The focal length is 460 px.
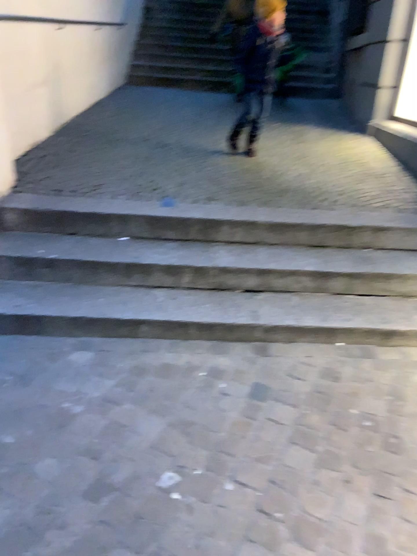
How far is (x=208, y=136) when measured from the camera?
433 cm

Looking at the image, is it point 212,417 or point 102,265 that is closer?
point 212,417

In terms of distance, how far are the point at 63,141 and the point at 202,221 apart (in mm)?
1851

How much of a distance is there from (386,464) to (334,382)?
0.42 metres

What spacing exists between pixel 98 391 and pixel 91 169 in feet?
6.01

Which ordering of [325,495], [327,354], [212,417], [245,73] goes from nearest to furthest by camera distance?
1. [325,495]
2. [212,417]
3. [327,354]
4. [245,73]

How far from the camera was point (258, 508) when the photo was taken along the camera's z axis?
53.8 inches

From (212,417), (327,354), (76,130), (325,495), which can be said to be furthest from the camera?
(76,130)

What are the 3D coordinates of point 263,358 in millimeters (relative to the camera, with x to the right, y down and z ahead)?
(244, 382, 2043)

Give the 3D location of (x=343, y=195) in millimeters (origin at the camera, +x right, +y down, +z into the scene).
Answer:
(883, -498, 3012)

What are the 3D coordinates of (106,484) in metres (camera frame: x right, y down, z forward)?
(-0.31, 0.65, 1.42)

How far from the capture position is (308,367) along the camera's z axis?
200 centimetres

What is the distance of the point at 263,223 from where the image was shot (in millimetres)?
2566

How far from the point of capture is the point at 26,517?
1.31 metres

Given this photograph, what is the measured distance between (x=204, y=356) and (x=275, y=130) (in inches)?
129

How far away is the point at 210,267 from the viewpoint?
92.6 inches

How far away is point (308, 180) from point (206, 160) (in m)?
0.82

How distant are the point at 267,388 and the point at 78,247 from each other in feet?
3.81

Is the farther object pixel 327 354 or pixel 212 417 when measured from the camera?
pixel 327 354

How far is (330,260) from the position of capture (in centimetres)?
243

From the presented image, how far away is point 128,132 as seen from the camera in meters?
4.23

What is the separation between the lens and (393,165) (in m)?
3.72

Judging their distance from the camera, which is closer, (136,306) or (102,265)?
(136,306)
